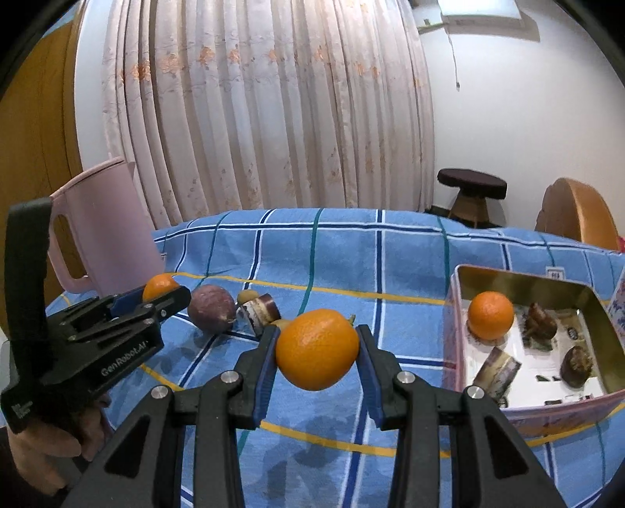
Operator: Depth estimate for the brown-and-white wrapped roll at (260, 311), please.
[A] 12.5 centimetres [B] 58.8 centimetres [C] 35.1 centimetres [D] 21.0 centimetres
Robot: [D]
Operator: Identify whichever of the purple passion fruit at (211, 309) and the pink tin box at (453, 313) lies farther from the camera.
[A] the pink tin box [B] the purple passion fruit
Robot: [B]
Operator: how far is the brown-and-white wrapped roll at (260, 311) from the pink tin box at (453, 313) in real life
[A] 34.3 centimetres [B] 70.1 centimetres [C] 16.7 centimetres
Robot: [C]
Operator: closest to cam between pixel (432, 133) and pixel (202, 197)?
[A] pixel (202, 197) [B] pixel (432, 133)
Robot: [A]
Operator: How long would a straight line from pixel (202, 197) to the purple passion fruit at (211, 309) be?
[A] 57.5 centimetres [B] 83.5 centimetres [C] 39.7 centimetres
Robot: [B]
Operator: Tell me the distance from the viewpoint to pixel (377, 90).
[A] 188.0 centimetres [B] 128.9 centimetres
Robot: [B]
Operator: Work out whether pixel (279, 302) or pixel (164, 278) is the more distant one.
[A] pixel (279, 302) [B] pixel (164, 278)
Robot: [A]
